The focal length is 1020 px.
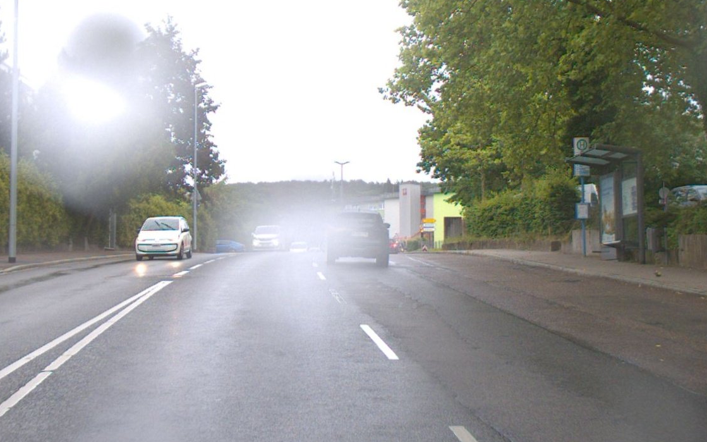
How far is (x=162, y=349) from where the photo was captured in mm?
10266

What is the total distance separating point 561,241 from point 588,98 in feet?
21.4

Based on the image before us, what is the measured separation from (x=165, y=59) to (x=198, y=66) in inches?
91.9

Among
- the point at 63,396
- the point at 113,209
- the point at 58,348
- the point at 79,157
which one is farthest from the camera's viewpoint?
the point at 113,209

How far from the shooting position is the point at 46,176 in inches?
1576

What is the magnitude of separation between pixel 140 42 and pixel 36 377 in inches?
2561

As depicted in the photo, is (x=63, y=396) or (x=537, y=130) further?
(x=537, y=130)

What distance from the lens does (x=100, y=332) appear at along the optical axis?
11.3 metres

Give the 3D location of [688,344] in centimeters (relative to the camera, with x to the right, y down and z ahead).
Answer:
(364, 128, 1150)

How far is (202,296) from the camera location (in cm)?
1629

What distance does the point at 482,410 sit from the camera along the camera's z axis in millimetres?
7591

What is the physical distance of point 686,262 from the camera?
2493cm

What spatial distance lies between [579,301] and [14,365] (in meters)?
10.4

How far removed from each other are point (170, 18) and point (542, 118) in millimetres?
38385

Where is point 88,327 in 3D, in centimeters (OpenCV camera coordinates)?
(-315, 121, 1196)

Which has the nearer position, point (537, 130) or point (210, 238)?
point (537, 130)

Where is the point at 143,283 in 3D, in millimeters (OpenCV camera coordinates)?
(-4001, 1136, 19170)

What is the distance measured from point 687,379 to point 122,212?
46239mm

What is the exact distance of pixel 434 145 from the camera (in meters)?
52.7

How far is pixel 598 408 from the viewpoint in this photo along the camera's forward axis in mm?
7831

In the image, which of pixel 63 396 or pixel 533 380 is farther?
pixel 533 380

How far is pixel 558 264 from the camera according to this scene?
1101 inches

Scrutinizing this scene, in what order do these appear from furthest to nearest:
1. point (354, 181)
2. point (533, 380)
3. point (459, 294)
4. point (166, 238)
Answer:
1. point (166, 238)
2. point (354, 181)
3. point (459, 294)
4. point (533, 380)
